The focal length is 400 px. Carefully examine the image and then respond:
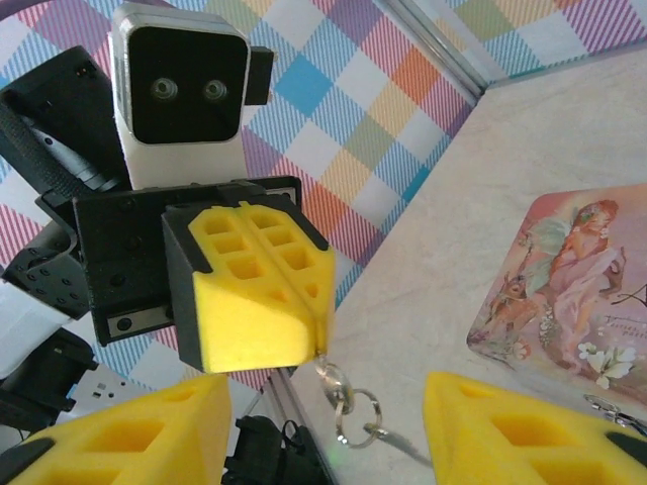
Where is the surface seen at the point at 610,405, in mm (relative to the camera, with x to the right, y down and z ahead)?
(191, 106, 258)

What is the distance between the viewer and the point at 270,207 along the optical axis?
0.155 meters

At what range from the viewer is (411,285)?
25.11 inches

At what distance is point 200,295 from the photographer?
0.113m

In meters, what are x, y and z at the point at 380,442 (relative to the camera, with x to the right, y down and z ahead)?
(0.079, 0.254, 0.505)

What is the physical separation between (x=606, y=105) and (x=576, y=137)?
0.175 ft

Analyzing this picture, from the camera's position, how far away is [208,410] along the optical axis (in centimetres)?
7.9

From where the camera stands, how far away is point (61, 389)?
1.354 ft

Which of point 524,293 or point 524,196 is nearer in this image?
point 524,293

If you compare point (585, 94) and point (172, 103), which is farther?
point (585, 94)

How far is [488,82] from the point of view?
84.9 centimetres

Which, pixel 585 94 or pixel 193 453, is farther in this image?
pixel 585 94

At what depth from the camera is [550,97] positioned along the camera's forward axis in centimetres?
62.6

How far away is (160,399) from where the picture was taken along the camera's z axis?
78 mm

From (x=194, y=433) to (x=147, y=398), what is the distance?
0.014 metres

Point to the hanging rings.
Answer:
(338, 387)

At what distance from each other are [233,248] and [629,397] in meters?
0.269

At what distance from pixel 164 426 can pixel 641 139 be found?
1.860 ft
